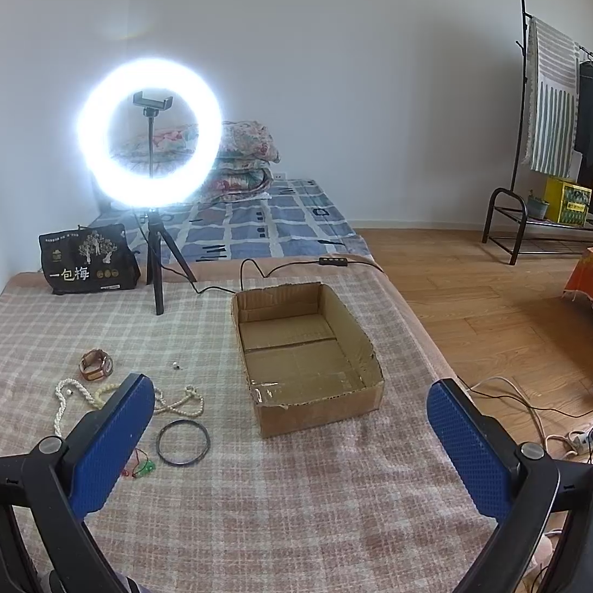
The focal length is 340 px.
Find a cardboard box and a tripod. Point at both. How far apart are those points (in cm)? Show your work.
Cardboard box: pixel (310, 366), depth ~ 49.0 cm
Tripod: pixel (159, 233), depth ~ 62.9 cm
Gap across the image ~ 36.4 cm
Depth gap = 62.9 - 49.0 = 13.9 cm
Distance = sqrt(gap across the image**2 + depth gap**2) = sqrt(36.4**2 + 13.9**2) = 39.0 cm
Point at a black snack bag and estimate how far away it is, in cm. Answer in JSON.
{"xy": [81, 260], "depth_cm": 64.9}
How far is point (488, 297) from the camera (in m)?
1.284
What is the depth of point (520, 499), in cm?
4.7
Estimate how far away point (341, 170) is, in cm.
181.9
